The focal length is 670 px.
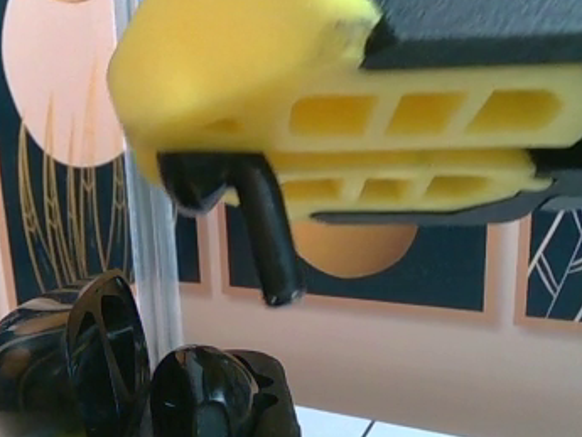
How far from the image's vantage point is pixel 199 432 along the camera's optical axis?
0.071 metres

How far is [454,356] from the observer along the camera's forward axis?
754 mm

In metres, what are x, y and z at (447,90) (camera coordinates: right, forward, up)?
(0.018, 0.080, 0.015)

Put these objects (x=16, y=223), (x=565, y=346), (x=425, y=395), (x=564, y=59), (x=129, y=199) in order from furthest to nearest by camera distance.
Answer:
(x=129, y=199) → (x=425, y=395) → (x=565, y=346) → (x=16, y=223) → (x=564, y=59)

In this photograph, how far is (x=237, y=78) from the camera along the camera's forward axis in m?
0.080

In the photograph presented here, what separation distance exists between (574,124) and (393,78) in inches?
1.09

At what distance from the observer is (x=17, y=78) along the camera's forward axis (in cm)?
66.4

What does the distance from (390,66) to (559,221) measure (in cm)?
66.7

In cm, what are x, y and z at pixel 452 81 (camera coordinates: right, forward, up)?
(1.8, 7.9, 1.5)

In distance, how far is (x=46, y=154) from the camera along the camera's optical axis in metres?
0.706

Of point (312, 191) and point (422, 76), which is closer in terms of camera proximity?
point (422, 76)

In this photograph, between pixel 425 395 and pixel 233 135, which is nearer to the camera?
pixel 233 135

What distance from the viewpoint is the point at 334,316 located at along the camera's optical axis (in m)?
0.804

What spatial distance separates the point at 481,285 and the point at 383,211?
643mm

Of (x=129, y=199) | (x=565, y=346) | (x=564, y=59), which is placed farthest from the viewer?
(x=129, y=199)

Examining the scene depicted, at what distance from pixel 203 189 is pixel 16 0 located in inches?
25.99

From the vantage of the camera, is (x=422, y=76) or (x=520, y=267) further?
(x=520, y=267)

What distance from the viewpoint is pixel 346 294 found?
2.603 ft

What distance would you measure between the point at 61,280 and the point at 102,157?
0.159 m

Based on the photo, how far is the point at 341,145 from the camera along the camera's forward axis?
92mm

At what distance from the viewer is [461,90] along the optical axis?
0.080 m

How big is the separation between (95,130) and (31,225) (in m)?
0.152

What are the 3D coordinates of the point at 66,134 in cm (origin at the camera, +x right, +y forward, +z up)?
(-25.2, 73.3, 9.5)
